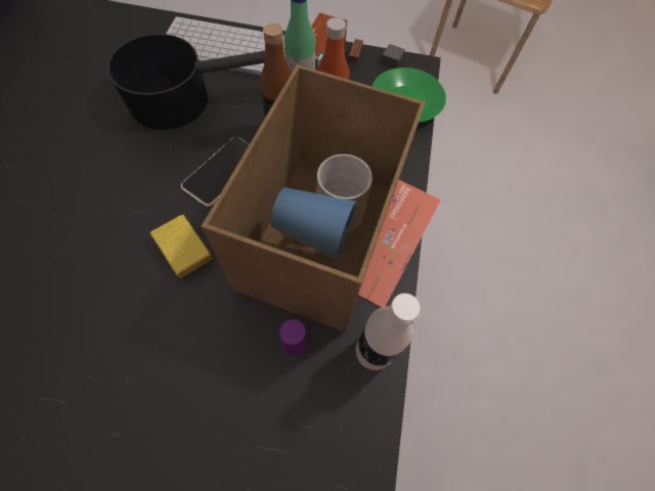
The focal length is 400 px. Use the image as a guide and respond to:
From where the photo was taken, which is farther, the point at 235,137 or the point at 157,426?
the point at 235,137

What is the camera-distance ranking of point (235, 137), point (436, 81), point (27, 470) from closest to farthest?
point (27, 470) < point (235, 137) < point (436, 81)

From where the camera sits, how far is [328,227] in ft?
1.829

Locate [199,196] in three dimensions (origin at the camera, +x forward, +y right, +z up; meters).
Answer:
(0.740, -0.239, 0.090)

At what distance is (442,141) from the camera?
1919 mm

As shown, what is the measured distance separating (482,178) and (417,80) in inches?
42.04

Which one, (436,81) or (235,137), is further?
(436,81)

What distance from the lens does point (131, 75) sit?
836 mm

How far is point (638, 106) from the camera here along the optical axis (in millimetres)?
2080

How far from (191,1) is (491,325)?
2364 mm

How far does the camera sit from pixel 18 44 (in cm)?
91.0

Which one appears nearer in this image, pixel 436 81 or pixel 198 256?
pixel 198 256

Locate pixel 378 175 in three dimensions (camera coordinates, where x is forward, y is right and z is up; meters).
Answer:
(0.748, 0.095, 0.132)

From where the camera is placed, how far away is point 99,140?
79.8 cm

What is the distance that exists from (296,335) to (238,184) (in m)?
0.221

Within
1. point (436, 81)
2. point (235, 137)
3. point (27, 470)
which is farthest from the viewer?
point (436, 81)

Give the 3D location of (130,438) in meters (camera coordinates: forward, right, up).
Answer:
(0.566, -0.280, -0.275)

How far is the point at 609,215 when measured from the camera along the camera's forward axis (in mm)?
1770

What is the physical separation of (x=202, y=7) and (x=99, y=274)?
7.133ft

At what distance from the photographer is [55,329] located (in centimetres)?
62.9

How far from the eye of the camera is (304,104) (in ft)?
2.161

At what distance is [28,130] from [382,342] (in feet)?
2.687

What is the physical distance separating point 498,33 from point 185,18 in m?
2.012
